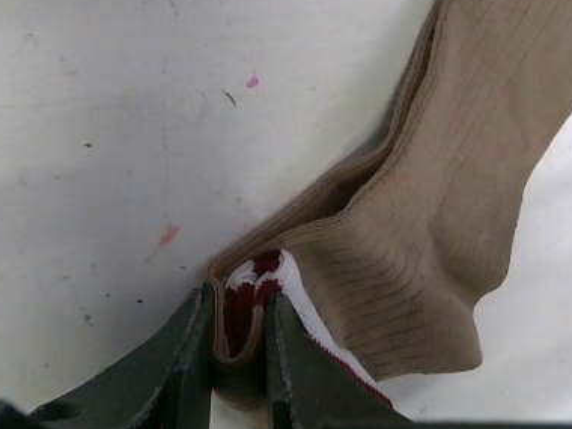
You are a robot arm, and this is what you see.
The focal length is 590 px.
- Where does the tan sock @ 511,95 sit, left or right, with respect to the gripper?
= right
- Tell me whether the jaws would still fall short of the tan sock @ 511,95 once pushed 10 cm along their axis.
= no
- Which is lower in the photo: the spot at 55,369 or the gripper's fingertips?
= the spot at 55,369
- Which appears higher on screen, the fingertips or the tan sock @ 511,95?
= the tan sock @ 511,95
